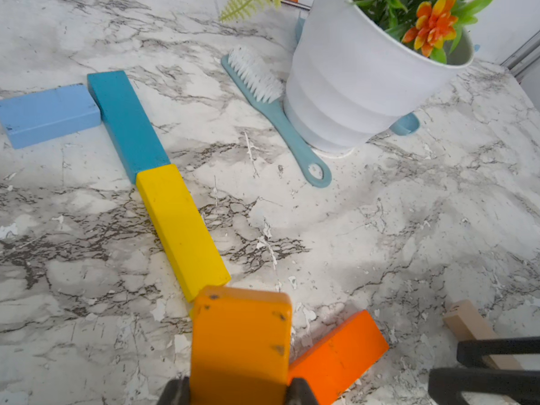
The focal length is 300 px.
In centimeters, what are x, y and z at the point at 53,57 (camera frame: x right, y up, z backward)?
(-17.7, 11.0, -23.3)

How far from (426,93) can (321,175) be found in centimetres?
10.0

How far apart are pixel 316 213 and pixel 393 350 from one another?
4.58 inches

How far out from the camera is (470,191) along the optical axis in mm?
397

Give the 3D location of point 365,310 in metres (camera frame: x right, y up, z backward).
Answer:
(0.069, -0.075, -0.233)

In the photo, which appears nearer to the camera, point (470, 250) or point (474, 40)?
point (470, 250)

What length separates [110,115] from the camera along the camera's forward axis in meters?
0.214

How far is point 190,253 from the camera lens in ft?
0.630

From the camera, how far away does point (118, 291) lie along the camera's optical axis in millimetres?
176

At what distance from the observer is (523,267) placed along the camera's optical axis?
37.0 centimetres

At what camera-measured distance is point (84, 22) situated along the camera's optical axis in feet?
0.870

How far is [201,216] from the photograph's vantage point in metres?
0.226

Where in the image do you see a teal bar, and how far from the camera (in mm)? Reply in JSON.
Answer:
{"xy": [127, 125], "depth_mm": 216}

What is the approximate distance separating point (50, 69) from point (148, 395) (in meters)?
0.238

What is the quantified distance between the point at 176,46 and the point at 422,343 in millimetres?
334

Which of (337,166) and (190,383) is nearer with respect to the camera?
(190,383)

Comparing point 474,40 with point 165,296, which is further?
point 474,40

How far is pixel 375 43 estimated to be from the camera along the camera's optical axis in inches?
8.52
